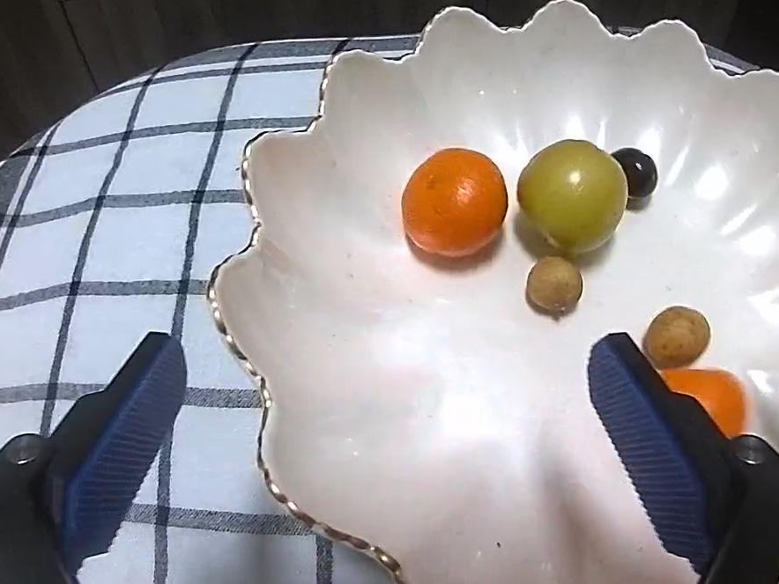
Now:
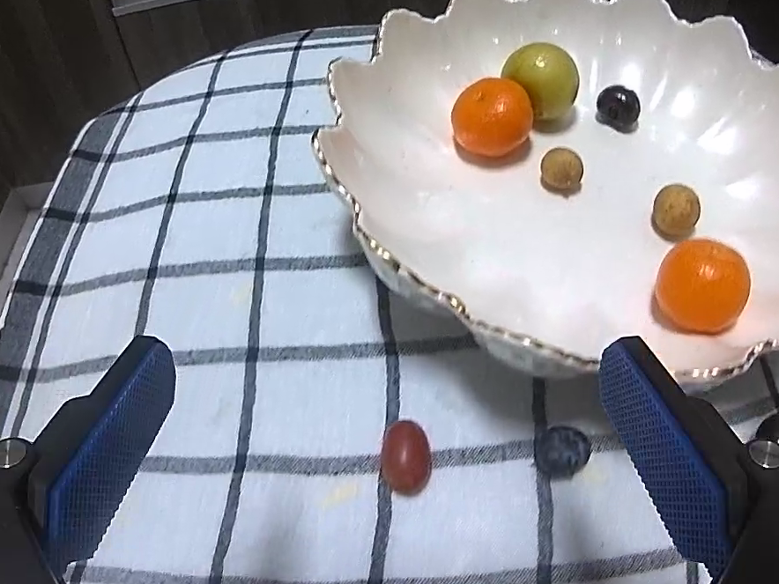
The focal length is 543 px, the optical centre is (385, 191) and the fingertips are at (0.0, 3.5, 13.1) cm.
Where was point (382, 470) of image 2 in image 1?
out of view
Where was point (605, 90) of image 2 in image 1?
[616, 153]
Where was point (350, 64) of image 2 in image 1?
[276, 141]
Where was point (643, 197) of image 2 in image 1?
[643, 318]
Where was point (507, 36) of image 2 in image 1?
[495, 82]
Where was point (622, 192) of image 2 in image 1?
[622, 310]
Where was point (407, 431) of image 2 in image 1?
out of view
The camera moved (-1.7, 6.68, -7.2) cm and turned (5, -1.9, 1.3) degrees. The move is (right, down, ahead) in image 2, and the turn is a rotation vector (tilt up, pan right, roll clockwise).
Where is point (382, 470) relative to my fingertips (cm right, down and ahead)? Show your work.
In image 1: out of view, so can't triangulate
Estimated depth: about 18.5 cm
Right of the camera: about -0.1 cm
Down from the camera: about 10.5 cm
Offset = (right, down, depth) - fingertips = (-0.1, 10.5, 18.5) - (0.0, 3.5, 13.1) = (-0.1, 7.0, 5.4) cm
Would closing now pinch that exact spot? no
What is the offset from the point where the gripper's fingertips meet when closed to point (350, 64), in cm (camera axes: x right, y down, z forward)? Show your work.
In image 1: (276, 141)
Lens distortion: small
Without the rotation = (276, 141) rotated by (-5, 1.9, -1.3) degrees = (294, 191)
Shift in y = 191 - 64 = 127 px
Pixels from centre = 191 - 191 = 0 px
Depth = (focal length * move down - pixels from centre * move ahead) / shift = (543 * 6.68 - 0 * (-7.2)) / 127 = (3627.24 - 0) / 127 = 3627.24 / 127 = 28.6 cm
Right of the camera = (x - centre x) * depth / focal length = (350 - 385) * 28.6 / 543 = -1.8 cm
Down from the camera = (y - centre y) * depth / focal length = (64 - 191) * 28.6 / 543 = -6.7 cm
Offset = (right, down, depth) - fingertips = (-1.8, -6.7, 28.6) - (0.0, 3.5, 13.1) = (-1.8, -10.2, 15.5) cm
Would closing now pinch that exact spot? no
